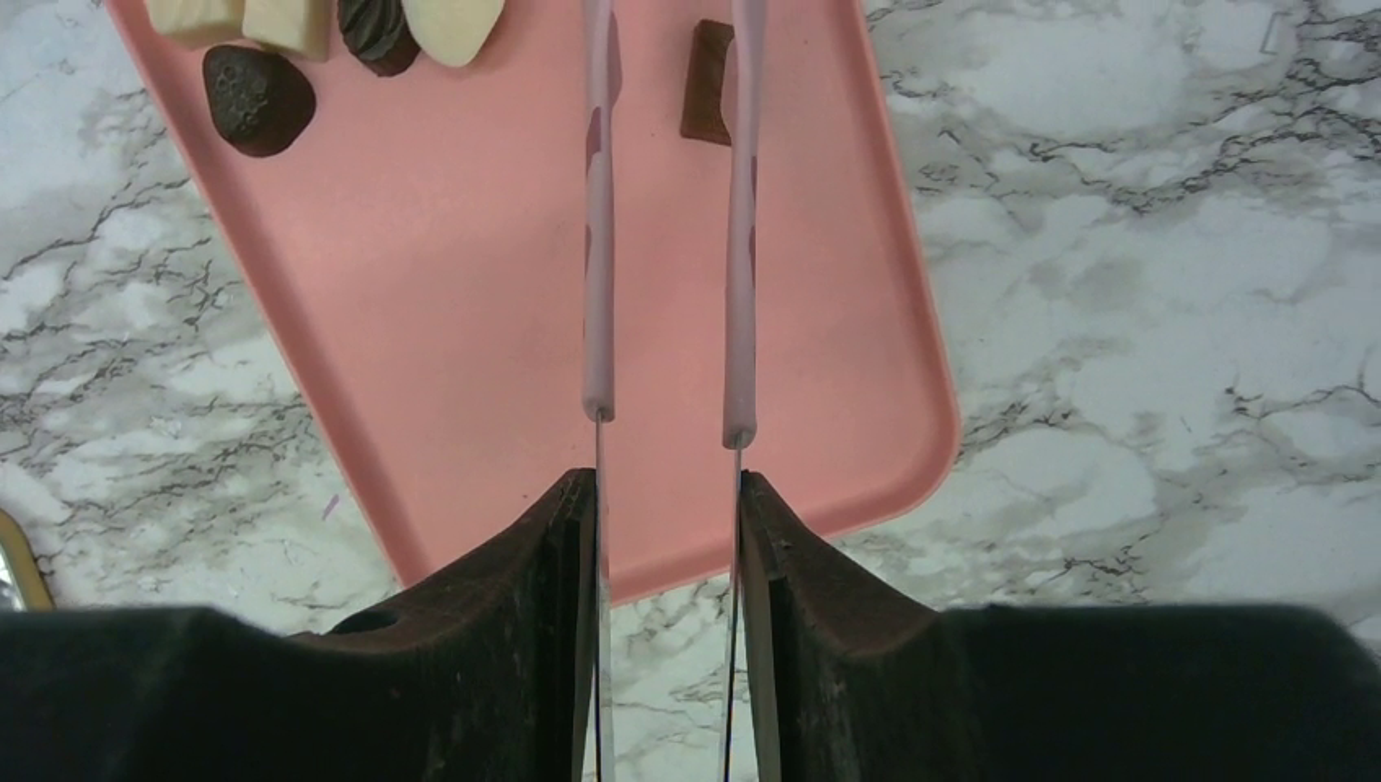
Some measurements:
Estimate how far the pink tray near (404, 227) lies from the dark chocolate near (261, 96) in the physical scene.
0.055 m

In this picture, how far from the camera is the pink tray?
0.244 m

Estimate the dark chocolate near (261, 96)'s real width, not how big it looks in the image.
0.030 m

